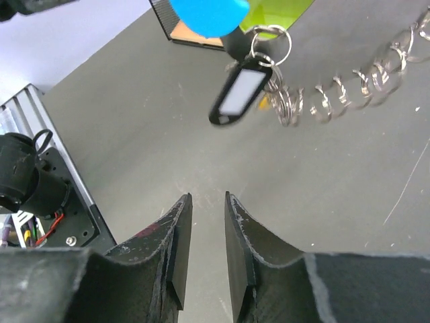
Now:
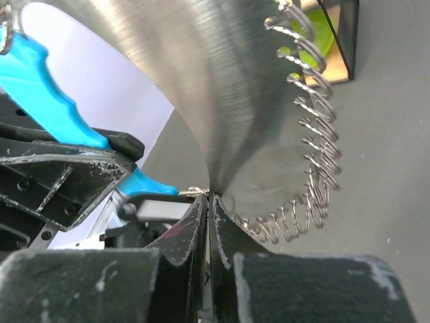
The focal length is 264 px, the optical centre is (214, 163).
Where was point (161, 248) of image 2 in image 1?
on the gripper
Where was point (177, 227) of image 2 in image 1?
on the gripper
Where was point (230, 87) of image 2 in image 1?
out of view
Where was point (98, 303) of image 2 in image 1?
on the gripper
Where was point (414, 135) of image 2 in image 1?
[373, 145]
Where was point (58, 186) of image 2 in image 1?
out of view
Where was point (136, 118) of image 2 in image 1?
[71, 18]
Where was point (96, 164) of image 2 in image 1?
out of view
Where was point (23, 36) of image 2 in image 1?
out of view
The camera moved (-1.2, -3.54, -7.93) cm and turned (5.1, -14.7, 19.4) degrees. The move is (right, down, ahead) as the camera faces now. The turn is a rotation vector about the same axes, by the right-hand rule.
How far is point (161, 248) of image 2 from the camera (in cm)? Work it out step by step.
In image 1: it moves with the camera, so can't triangulate
Depth by eye: about 7.6 cm
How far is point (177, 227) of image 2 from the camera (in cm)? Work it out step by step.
In image 1: it moves with the camera, so can't triangulate
Depth by eye: about 9.6 cm
